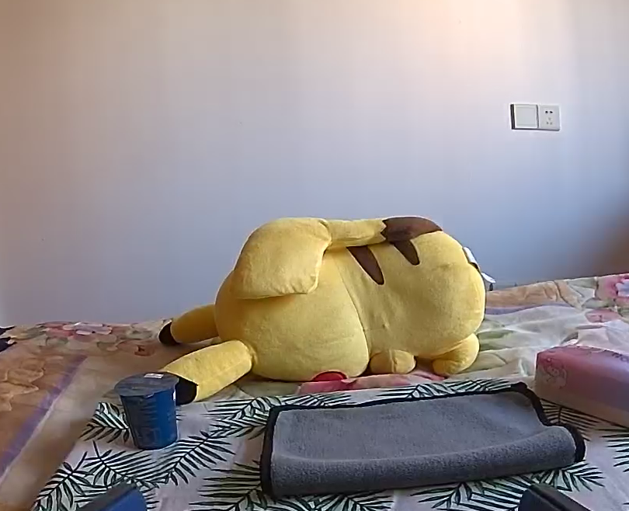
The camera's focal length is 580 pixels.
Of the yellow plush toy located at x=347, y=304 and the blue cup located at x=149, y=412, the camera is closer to the blue cup.
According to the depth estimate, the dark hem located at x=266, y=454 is 0.494 metres from the camera.
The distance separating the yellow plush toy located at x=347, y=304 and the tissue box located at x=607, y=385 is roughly 0.351 metres.
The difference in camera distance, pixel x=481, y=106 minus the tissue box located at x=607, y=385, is 1.179 metres.
